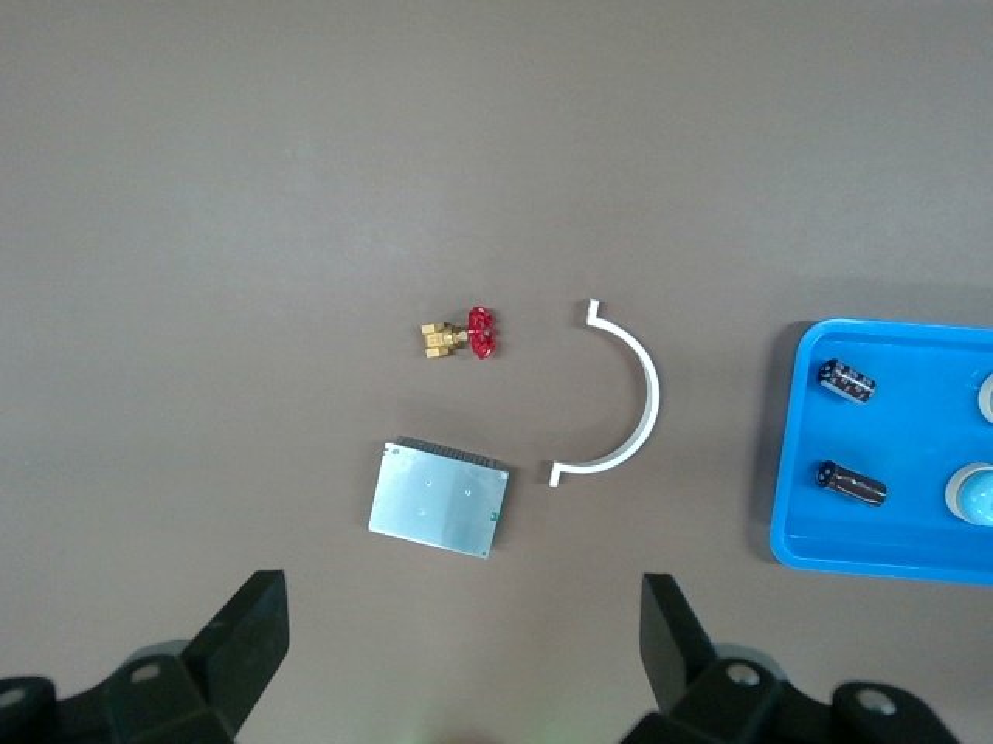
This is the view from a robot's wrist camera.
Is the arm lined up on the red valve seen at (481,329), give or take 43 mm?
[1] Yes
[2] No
2
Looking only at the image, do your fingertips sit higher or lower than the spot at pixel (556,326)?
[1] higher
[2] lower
2
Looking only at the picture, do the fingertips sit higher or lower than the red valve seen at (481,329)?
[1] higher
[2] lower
2
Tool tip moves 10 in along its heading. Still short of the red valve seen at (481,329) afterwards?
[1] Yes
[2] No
1
